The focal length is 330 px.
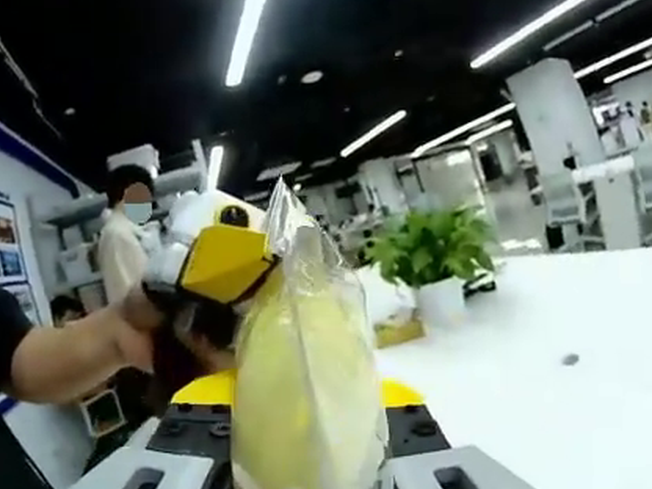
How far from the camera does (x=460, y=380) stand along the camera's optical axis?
573 mm

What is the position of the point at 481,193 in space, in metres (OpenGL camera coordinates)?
(2.569, 0.801, -4.977)

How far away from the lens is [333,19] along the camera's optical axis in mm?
2498

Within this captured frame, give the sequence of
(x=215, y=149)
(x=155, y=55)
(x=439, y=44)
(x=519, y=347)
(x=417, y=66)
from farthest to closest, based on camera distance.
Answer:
(x=215, y=149) > (x=417, y=66) > (x=439, y=44) > (x=155, y=55) > (x=519, y=347)

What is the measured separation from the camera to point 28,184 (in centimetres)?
191.0

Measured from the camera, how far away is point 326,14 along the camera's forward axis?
2.412 m

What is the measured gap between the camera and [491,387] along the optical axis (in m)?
0.506

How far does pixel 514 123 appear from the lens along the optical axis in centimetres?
459.1

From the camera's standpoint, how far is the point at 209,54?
7.949ft

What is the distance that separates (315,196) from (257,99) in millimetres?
2194

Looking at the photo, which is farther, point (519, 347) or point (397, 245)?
point (397, 245)

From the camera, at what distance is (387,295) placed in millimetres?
1315

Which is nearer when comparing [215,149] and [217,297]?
[217,297]

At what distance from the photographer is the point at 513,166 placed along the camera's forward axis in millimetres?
4724

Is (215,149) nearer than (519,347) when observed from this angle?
No

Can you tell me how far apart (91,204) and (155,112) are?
1.463 metres

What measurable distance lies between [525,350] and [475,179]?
5.062 metres

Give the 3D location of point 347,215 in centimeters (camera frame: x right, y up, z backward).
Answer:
(34.6, 47.1, -538.6)

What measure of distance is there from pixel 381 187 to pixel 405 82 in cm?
191.0

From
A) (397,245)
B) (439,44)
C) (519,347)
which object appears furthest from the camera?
(439,44)

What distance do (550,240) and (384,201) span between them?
9.902ft

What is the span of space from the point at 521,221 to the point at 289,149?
3.908m

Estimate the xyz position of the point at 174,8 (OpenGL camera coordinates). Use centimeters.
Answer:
(-105.8, 170.2, -176.0)
